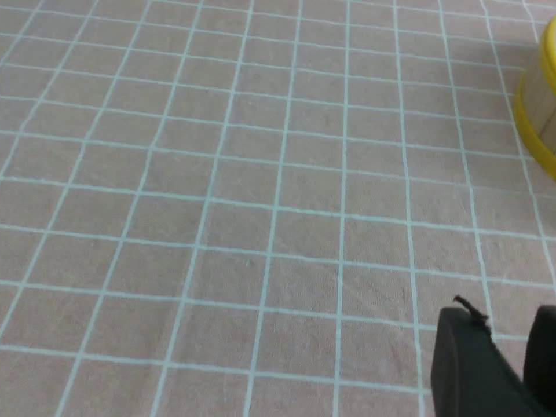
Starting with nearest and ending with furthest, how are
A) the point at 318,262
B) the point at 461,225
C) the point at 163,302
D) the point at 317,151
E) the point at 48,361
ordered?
the point at 48,361, the point at 163,302, the point at 318,262, the point at 461,225, the point at 317,151

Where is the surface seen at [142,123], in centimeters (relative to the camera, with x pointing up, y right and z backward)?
(6.6, -10.5, -41.3)

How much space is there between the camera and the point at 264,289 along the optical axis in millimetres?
325

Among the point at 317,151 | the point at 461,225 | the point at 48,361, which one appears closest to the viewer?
the point at 48,361

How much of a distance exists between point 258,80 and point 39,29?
0.202 meters

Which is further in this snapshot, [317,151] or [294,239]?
[317,151]

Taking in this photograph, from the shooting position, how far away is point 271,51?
1.574ft

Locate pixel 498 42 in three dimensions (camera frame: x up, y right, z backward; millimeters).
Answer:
(163, 216, -510)

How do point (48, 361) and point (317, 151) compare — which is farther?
point (317, 151)

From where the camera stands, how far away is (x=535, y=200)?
1.259 ft

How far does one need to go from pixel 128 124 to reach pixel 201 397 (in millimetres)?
223

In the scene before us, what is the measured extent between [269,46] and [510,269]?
0.938 feet

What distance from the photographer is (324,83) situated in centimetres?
45.6

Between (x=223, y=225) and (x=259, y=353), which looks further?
(x=223, y=225)

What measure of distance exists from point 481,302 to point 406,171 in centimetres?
11.6

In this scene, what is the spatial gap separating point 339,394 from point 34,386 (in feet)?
0.531

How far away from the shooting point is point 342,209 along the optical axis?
369mm

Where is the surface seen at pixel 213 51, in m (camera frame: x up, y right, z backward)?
(0.141, -0.058, -0.475)

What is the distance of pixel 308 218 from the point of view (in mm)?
363

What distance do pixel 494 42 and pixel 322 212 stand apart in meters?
0.284

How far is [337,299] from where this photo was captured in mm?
324

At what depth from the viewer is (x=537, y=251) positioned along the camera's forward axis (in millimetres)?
355

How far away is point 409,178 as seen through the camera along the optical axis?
15.36 inches
